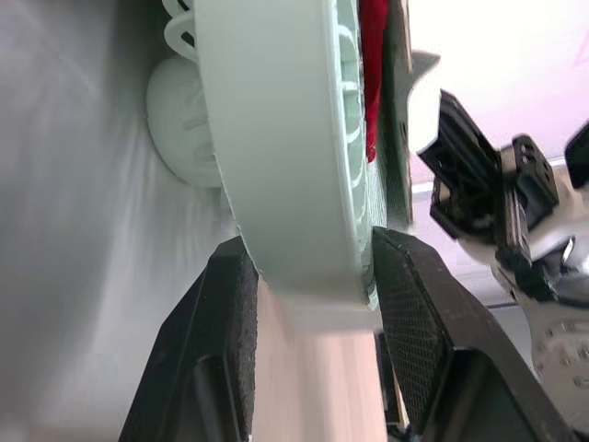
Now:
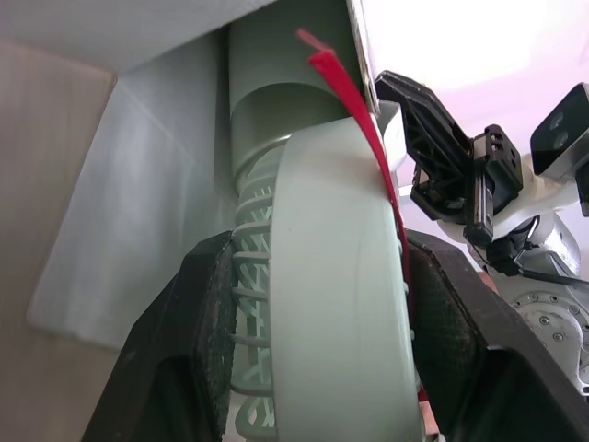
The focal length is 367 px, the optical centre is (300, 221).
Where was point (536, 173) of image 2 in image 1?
[573, 188]
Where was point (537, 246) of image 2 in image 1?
[576, 270]
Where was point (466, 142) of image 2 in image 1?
[492, 153]
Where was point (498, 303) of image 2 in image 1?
on the gripper
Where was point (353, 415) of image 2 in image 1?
out of view
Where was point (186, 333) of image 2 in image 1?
on the gripper
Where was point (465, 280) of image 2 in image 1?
on the gripper
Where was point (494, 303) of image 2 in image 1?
on the gripper
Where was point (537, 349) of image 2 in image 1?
on the gripper
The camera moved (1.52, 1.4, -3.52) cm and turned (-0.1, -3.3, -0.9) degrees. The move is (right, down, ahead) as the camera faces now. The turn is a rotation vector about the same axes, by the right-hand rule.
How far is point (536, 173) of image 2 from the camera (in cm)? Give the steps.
Same point in image 1: (573, 188)
Lens distortion: small
Corrected for the turn = (573, 188) rotated by (0.1, 3.3, 0.9) degrees = (608, 190)
Shift in x = 608 − 536 = 72 px
Pixels from centre = 608 − 300 = 308 px
Depth = (focal length × move right − pixels from centre × move ahead) / shift = (367 × 1.52 − 308 × (-3.52)) / 72 = (557.84 − (-1084.16)) / 72 = 1642 / 72 = 22.8 cm
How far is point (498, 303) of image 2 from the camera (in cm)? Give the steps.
Same point in image 1: it moves with the camera, so can't triangulate
Estimated depth ≈ 6.5 cm
